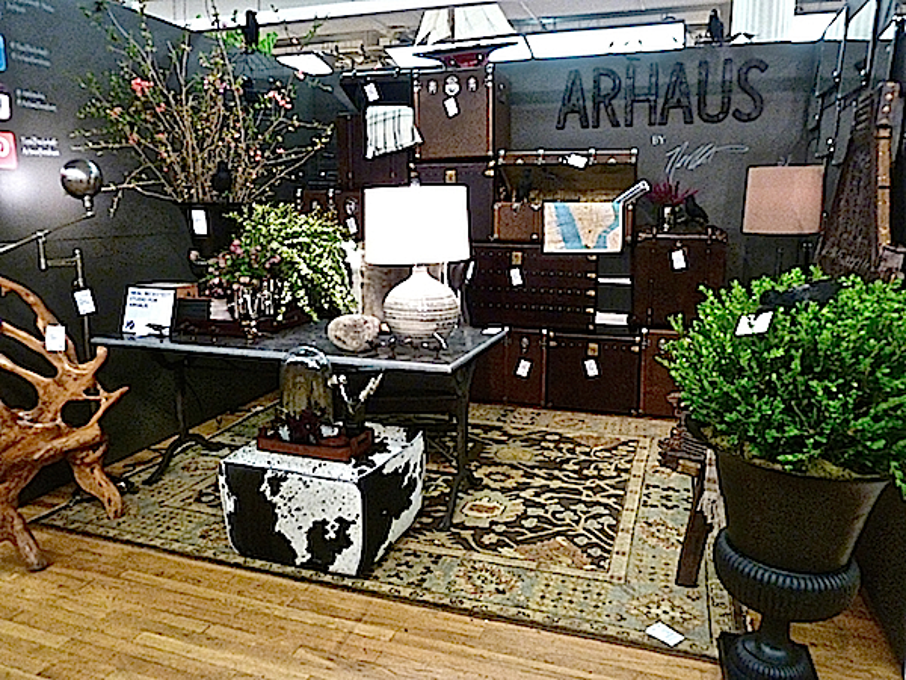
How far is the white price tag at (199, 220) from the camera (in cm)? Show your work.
Opposite edges: (198, 208), (200, 236)
Physical size ~ 13.7 cm
Size in the image = sqrt((200 - 198)**2 + (236 - 208)**2) = 28 px
Focal length ~ 650 px
Distance = focal length * physical size / size in the image = 650 * 13.7 / 28 = 318.0 cm
